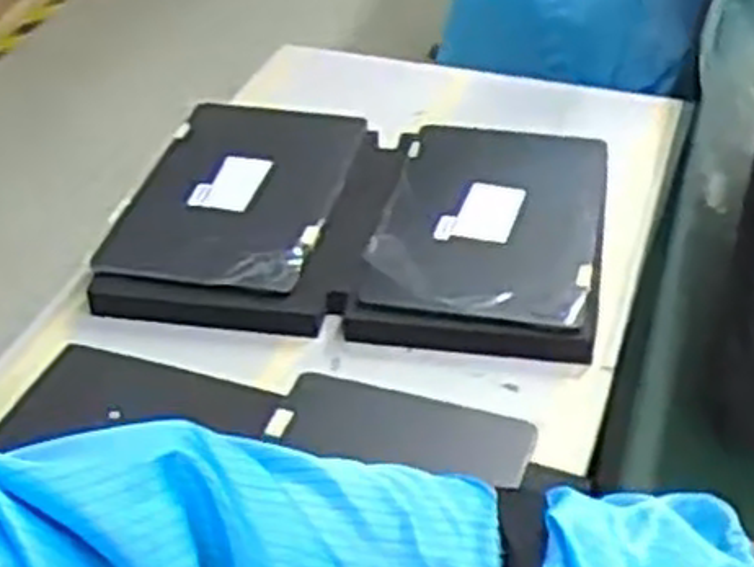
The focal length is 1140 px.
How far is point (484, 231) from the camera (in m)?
0.90
